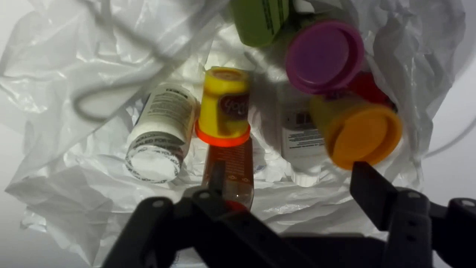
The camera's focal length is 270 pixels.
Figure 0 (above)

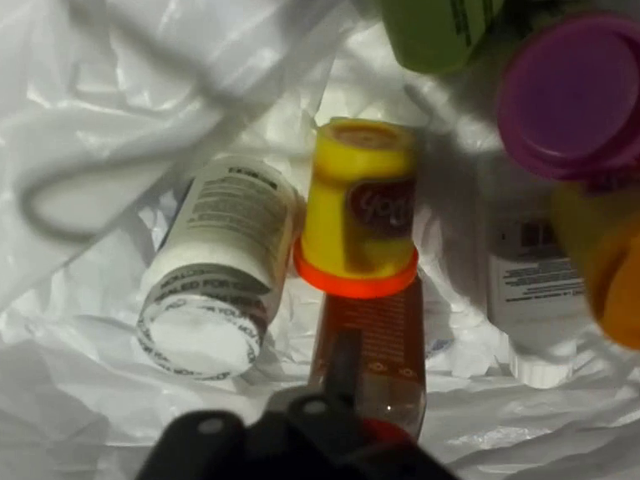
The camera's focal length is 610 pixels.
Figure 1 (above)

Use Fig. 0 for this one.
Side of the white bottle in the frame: left.
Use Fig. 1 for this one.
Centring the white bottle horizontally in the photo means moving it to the right.
